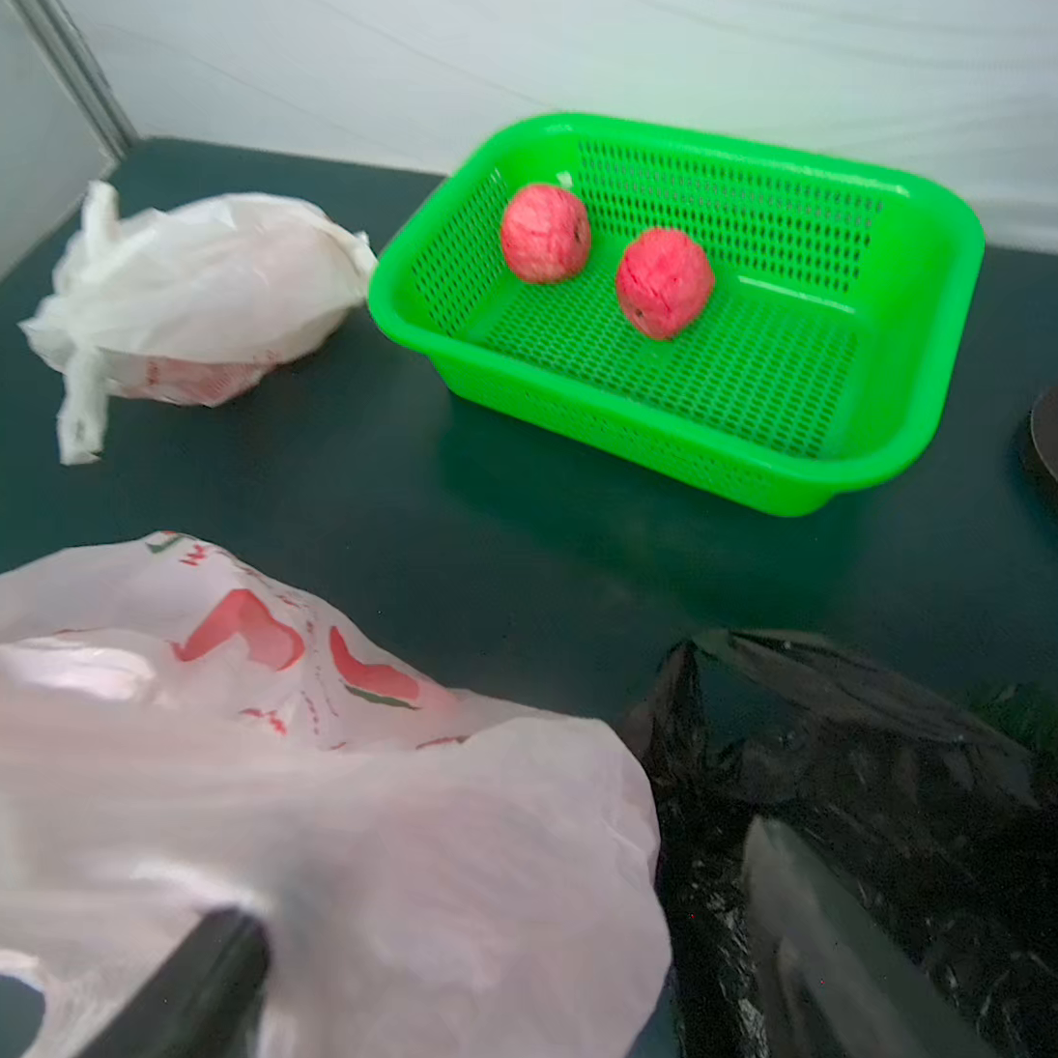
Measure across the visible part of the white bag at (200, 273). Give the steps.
True size ≈ 23.8 cm
Edge pixels: (33, 348), (326, 217)
Apparent size = √((326 − 33)² + (348 − 217)²) = 321 px
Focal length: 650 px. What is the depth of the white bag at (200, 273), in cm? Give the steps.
Distance from the camera = focal length × true size / apparent size = 650 × 23.8 / 321 = 48.2 cm
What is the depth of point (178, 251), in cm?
48.3
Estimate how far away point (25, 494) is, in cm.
53.8
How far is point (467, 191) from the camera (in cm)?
51.3
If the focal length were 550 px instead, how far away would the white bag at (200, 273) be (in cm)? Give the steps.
Distance from the camera = focal length × true size / apparent size = 550 × 23.8 / 321 = 40.8 cm
